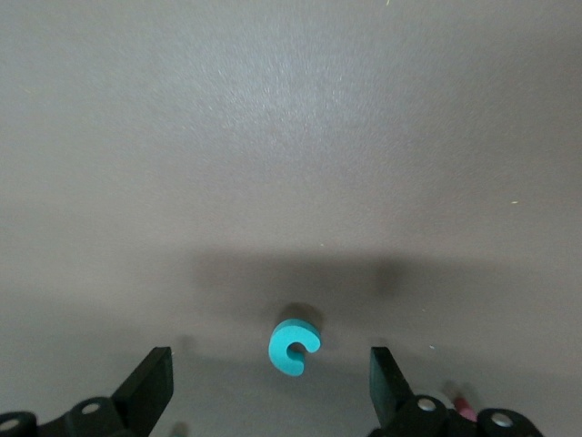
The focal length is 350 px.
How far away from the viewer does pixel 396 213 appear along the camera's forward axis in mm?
163

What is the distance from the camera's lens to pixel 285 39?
0.514ft

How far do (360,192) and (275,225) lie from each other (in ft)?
0.138

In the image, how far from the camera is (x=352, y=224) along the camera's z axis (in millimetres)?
165

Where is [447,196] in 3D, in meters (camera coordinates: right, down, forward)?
(0.071, -0.012, 0.161)

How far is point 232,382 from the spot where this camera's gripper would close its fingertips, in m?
0.030

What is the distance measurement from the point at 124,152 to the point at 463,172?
0.158 metres

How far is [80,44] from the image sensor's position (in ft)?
0.526

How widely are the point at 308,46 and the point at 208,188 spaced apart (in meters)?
0.079

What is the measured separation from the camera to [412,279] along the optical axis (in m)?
0.167

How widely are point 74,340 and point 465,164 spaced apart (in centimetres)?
20.9

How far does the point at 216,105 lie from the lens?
6.34 inches

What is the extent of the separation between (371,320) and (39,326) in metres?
0.167

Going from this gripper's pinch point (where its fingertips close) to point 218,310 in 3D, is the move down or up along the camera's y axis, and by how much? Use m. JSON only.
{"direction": "up", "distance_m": 0.019}

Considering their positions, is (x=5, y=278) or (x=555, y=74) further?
(x=5, y=278)

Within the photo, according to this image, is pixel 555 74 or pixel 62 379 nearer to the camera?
pixel 555 74

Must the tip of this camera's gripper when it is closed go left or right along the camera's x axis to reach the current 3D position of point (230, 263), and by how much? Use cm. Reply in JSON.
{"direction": "left", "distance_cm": 2.0}

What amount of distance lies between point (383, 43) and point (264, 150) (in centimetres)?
7.1

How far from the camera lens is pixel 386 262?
166 millimetres

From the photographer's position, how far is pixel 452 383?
17.2cm

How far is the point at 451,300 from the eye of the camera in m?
0.167

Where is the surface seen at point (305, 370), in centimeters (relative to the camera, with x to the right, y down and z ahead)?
(0.6, 7.3, 17.4)

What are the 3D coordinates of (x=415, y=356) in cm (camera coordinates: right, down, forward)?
(5.9, 6.5, 17.1)

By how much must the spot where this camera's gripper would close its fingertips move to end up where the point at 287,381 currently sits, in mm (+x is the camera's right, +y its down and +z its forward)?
(7, 17, 11)
